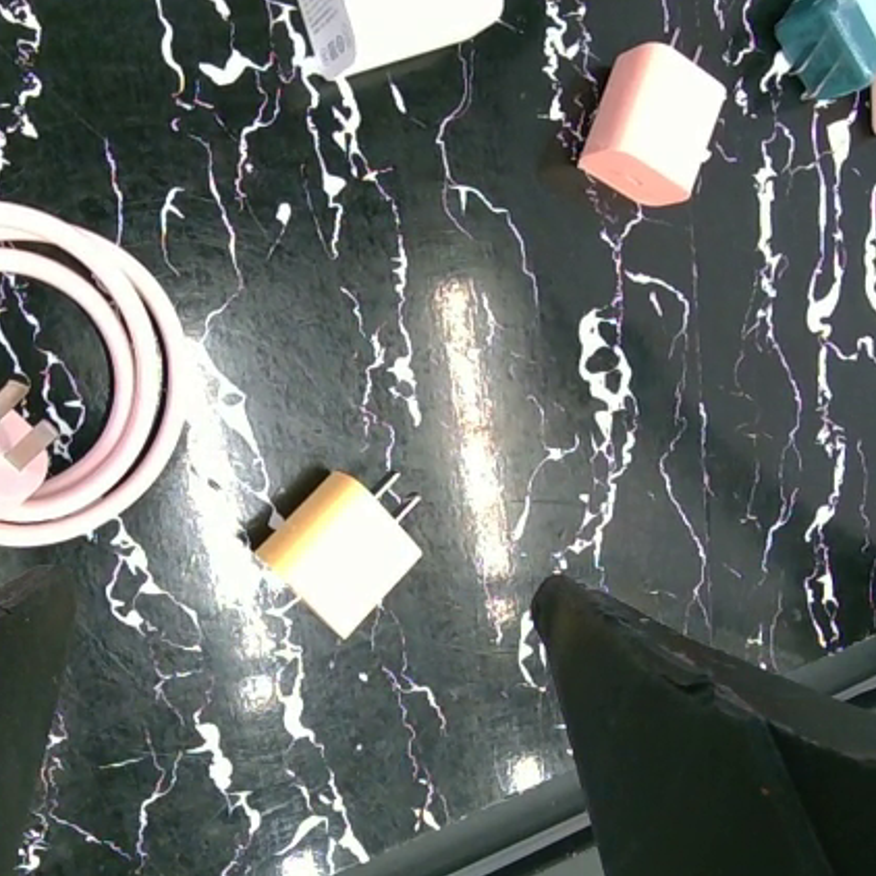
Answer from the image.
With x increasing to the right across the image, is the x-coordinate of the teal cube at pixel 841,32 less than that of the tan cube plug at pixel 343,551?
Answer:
No.
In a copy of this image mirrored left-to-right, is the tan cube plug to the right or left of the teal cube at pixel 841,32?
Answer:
Right.
